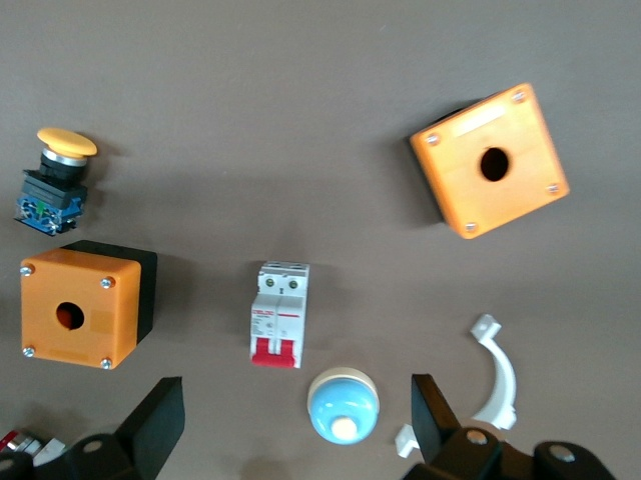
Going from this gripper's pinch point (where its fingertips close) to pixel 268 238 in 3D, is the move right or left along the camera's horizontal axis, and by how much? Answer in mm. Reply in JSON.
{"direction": "left", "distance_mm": 35}

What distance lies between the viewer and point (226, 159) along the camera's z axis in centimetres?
31.5

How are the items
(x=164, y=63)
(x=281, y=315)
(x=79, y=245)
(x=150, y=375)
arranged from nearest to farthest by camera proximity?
(x=281, y=315), (x=164, y=63), (x=79, y=245), (x=150, y=375)

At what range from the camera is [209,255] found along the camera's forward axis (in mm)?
334

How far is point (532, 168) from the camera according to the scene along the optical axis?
0.813ft

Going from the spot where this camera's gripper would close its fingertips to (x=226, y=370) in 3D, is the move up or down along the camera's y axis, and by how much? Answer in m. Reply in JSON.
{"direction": "down", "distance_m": 0.060}

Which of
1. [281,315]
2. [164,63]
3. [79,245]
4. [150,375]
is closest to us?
[281,315]

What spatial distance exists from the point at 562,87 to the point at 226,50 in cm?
25.9

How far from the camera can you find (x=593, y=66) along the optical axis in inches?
11.42

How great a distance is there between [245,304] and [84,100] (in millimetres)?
212

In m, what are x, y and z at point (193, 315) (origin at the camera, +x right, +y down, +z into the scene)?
(-0.116, 0.066, 0.347)

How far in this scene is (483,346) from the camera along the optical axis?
34.4 centimetres

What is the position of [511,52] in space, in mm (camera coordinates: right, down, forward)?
(142, -143, 290)

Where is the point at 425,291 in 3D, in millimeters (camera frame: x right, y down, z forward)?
(88, 43, 335)

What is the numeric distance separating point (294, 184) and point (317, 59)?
0.320 ft

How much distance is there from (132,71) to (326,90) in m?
0.153

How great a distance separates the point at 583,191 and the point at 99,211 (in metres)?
0.402

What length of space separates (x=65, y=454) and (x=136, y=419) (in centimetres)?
2.0

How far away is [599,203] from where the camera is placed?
31.3cm

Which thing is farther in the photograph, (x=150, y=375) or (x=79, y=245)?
(x=150, y=375)

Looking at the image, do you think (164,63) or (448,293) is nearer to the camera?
(164,63)

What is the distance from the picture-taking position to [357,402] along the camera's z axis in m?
0.325

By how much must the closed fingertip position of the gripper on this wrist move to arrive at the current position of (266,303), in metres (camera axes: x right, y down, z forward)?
(-0.030, -0.015, 0.116)

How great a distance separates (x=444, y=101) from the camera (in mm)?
299

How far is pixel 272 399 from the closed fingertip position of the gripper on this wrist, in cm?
22.2

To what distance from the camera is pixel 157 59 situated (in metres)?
0.300
